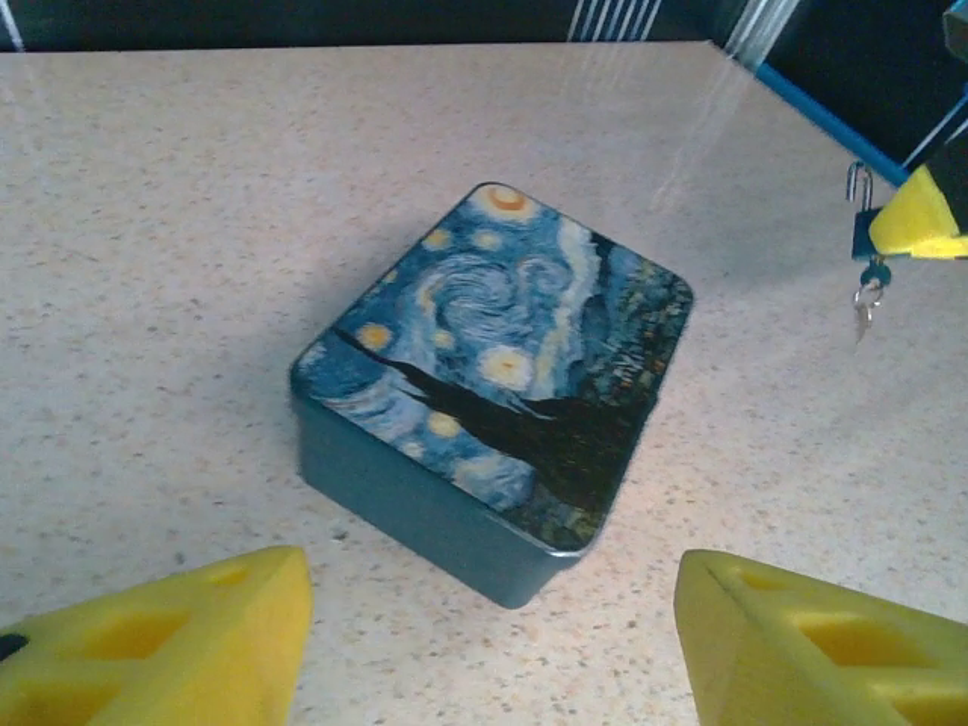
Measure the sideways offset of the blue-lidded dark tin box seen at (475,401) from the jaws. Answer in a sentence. It's 0.3 inches to the left.
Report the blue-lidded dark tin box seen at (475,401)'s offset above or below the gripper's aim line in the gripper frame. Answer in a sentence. Shift 1.7 inches down.
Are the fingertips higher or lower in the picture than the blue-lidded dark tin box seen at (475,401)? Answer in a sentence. In the picture, the fingertips appear lower than the blue-lidded dark tin box seen at (475,401).
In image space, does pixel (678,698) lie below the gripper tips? Yep.
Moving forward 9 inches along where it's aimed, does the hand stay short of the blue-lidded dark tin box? Nope
